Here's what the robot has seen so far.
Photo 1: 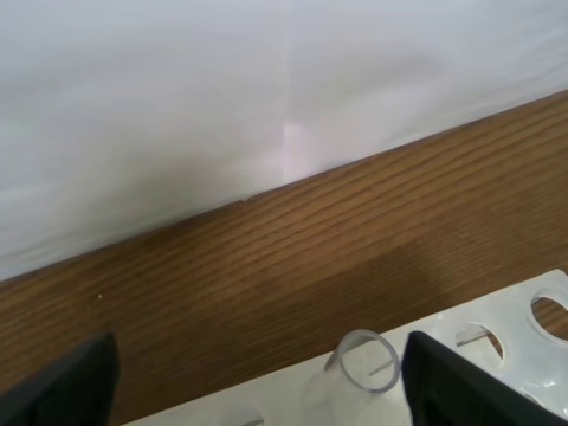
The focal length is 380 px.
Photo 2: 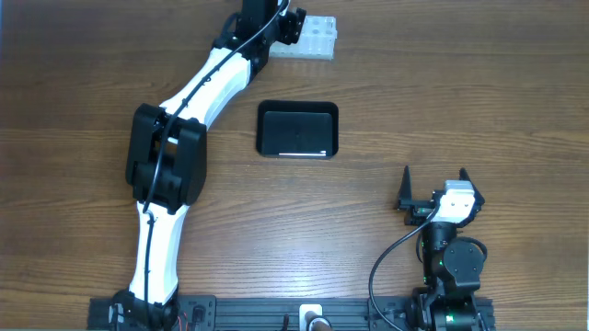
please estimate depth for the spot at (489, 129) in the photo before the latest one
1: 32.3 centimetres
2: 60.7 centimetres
1
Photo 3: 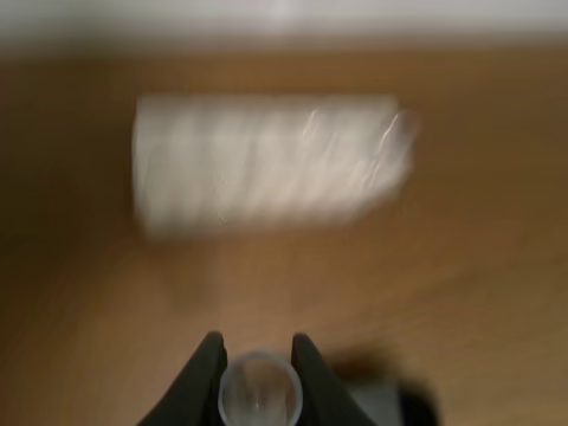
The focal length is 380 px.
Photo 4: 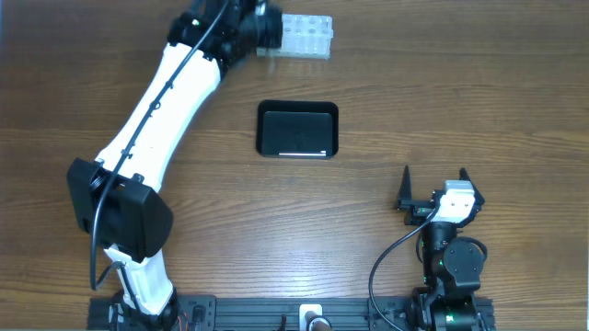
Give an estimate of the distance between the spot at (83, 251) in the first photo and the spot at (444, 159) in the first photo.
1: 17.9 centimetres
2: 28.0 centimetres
2
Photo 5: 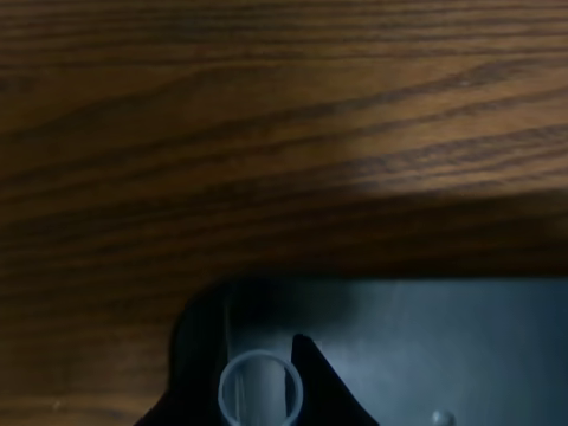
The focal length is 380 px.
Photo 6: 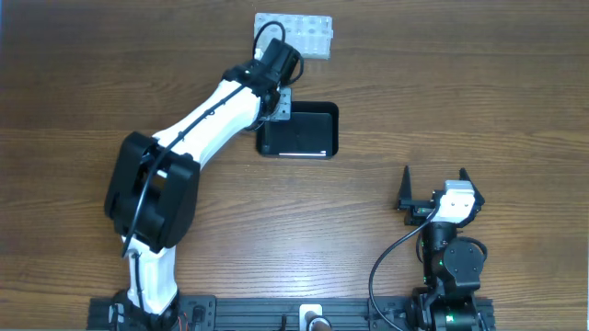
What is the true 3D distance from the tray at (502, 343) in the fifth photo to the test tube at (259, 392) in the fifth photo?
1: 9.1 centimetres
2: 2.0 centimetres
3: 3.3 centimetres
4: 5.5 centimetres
1
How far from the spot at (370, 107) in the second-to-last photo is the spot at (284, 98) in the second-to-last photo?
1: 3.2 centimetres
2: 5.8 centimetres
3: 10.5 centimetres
1
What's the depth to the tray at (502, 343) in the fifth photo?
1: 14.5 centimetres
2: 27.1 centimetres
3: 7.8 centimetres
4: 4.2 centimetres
1
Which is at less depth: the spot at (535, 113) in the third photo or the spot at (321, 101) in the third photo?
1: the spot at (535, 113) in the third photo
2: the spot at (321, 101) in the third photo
2
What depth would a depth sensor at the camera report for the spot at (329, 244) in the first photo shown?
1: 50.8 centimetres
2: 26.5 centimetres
2
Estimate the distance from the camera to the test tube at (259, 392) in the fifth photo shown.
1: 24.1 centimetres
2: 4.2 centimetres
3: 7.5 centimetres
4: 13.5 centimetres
4
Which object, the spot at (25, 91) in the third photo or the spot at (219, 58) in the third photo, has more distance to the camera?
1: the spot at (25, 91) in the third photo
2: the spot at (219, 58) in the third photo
2
